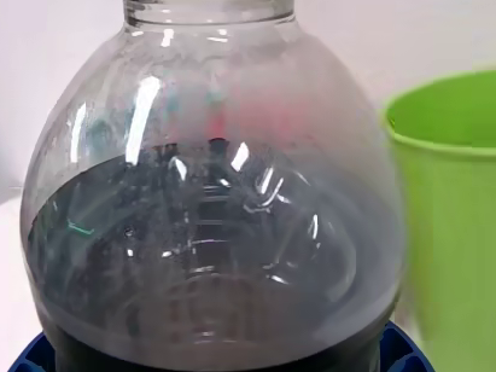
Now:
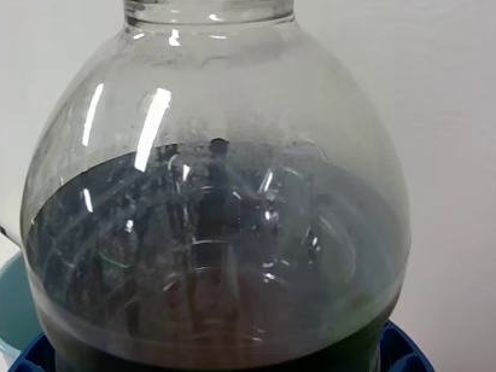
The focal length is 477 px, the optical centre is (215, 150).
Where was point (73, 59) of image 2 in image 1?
[96, 16]
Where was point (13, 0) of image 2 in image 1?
out of view
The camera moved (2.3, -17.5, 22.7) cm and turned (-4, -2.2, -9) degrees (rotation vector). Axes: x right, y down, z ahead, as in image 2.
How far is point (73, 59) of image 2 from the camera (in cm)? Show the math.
Same point in image 1: (96, 16)
Lens distortion: small
Without the rotation = (96, 16) rotated by (4, 2.2, 9) degrees = (138, -35)
Parallax in y = -35 - 59 = -94 px
Pixels from centre = -35 - 150 = -185 px
Depth = (focal length × move down - pixels from centre × move ahead) / parallax = (477 × (-17.5) - (-185) × 22.7) / (-94) = (-8347.5 - (-4199.5)) / (-94) = -4148 / (-94) = 44.1 cm
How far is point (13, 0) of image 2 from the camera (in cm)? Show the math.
Same point in image 1: out of view, so can't triangulate
Estimated depth ≈ 47.5 cm
